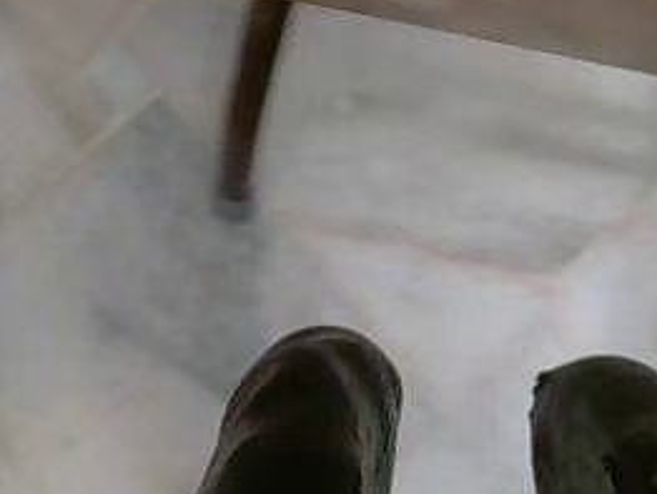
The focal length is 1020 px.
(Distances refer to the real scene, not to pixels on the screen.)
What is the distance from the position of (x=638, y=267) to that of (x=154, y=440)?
0.315 metres

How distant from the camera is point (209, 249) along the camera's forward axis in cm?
61.6

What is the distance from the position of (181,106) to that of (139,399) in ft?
0.588

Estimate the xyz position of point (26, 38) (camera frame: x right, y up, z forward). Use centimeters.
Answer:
(-18.1, 12.4, 63.0)

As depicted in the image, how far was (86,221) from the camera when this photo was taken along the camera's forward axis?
2.032 feet

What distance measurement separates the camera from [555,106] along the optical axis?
61.9 centimetres

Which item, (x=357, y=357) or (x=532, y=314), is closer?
(x=357, y=357)

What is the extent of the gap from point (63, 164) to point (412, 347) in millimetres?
237

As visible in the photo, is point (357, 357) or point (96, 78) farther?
point (96, 78)

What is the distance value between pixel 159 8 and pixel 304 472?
59.2 cm

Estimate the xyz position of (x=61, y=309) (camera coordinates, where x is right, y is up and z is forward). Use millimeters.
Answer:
(-161, -38, 616)

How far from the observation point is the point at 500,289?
0.611 meters

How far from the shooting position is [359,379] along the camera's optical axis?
82mm

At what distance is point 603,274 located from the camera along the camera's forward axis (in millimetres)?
612

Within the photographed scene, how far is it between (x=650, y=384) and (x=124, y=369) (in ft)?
1.761

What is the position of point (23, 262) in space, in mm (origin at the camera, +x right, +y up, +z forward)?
(-183, -10, 619)

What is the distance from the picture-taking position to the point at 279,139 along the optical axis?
0.619 meters

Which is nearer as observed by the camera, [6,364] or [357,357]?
[357,357]

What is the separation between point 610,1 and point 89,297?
392 millimetres

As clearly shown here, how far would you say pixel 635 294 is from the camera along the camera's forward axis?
2.005 feet

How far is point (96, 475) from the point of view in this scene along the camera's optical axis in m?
0.608
